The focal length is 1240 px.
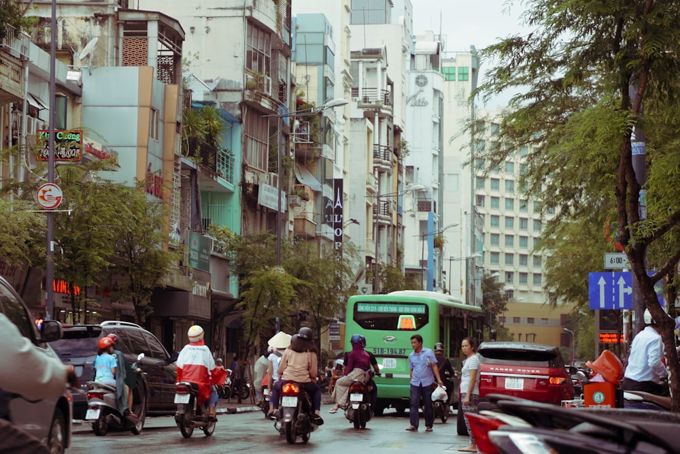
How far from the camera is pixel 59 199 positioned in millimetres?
26656

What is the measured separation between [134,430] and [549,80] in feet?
28.3

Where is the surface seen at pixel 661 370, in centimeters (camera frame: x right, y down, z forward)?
(398, 177, 1532)

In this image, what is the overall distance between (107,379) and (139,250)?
13.8 metres

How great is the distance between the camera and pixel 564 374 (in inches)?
853

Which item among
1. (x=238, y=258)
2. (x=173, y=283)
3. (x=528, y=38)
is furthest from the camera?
(x=238, y=258)

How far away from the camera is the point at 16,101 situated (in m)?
30.2

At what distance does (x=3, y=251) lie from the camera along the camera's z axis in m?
24.4

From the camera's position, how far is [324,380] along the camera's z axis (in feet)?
170

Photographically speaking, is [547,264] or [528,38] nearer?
[528,38]

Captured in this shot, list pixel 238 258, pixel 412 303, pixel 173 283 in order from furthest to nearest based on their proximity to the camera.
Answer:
1. pixel 238 258
2. pixel 173 283
3. pixel 412 303

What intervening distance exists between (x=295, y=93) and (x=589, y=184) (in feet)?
154

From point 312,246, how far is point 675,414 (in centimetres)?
4797

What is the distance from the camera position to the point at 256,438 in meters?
19.2

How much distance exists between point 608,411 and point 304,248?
47.4m

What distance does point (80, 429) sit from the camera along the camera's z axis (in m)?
21.3

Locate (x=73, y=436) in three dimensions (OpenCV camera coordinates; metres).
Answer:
(-4.06, 3.20, 18.94)

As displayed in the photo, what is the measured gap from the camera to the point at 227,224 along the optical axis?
52438 mm

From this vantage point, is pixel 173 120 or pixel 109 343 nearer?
pixel 109 343

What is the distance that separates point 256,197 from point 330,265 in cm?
458

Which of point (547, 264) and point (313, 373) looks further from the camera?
point (547, 264)

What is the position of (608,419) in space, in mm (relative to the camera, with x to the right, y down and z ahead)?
(1126, 807, 5207)

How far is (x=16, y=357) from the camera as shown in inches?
231
